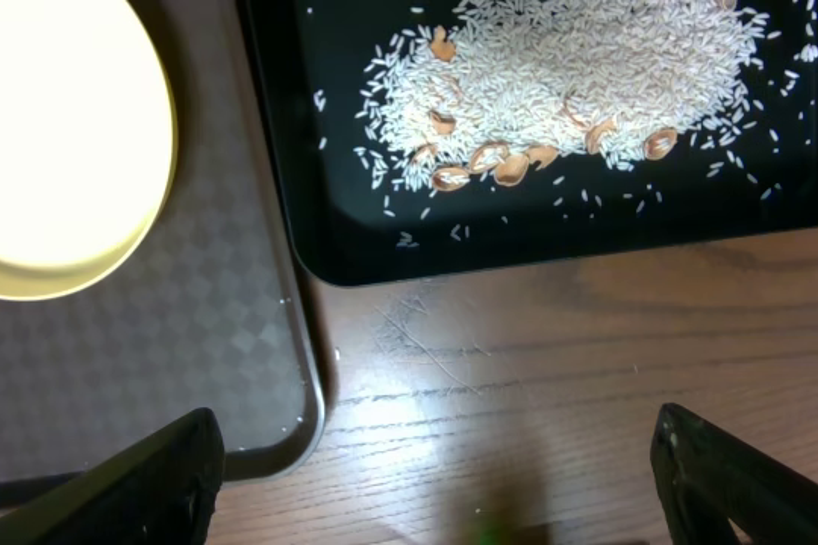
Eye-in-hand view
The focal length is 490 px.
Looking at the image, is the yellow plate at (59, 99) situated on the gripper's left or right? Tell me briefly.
left
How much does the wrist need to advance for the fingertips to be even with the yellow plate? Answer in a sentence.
That'd be 202 mm.
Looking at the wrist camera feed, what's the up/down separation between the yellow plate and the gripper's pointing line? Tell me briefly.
46 mm up.
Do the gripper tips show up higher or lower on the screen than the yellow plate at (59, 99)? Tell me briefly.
In the 2D image, the gripper tips appear lower than the yellow plate at (59, 99).
